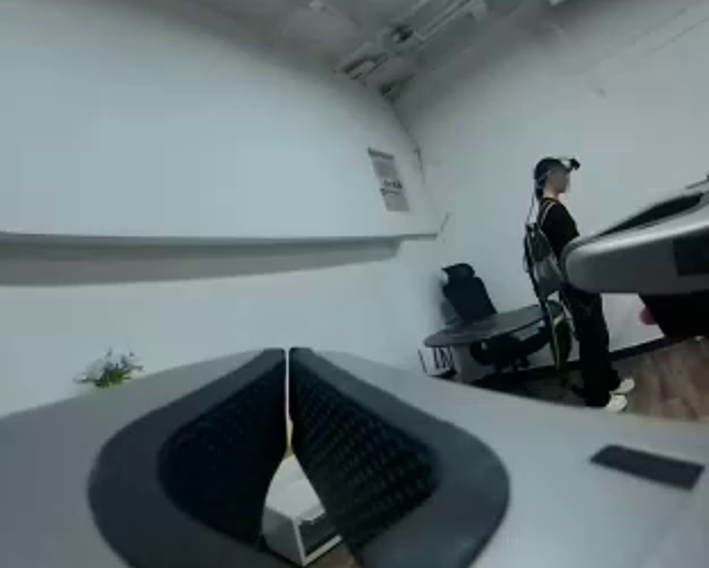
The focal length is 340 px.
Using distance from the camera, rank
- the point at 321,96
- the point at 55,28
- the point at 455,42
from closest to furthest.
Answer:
1. the point at 55,28
2. the point at 321,96
3. the point at 455,42

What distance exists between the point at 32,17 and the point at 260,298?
6.005 feet

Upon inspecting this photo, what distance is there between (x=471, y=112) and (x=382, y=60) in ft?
3.433

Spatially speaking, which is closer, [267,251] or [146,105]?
[146,105]

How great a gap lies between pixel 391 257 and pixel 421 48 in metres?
2.228

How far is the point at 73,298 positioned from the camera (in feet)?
3.426

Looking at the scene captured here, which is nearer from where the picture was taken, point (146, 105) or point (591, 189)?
point (146, 105)

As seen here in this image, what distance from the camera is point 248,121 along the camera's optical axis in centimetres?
175.7

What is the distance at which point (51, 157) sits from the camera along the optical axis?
0.896 meters

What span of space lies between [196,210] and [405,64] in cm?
290.7

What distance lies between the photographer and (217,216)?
1.461 meters

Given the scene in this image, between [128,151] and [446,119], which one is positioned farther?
[446,119]

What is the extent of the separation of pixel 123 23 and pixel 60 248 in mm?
1278

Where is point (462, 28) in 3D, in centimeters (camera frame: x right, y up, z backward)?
(124.1, 249.7, -287.7)

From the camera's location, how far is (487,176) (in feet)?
10.461

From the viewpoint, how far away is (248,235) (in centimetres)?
158.7

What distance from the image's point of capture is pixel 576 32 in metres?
2.405

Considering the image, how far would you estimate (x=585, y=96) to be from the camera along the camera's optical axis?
8.250 ft

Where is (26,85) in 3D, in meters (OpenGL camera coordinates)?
(-1.292, 0.719, -0.802)

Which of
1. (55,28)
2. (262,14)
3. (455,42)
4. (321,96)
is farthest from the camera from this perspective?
(455,42)

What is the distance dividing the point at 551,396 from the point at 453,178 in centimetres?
213.5

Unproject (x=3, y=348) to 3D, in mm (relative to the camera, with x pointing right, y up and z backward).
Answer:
(-1146, -313, -824)

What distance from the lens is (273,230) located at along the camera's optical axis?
171.8cm
